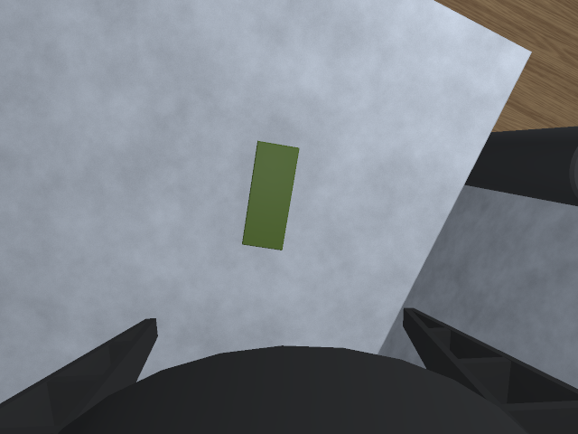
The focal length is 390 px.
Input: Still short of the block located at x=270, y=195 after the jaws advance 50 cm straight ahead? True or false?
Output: False
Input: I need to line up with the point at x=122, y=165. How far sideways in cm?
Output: Left: 15.5 cm
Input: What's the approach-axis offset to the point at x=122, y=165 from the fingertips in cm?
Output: ~29.3 cm
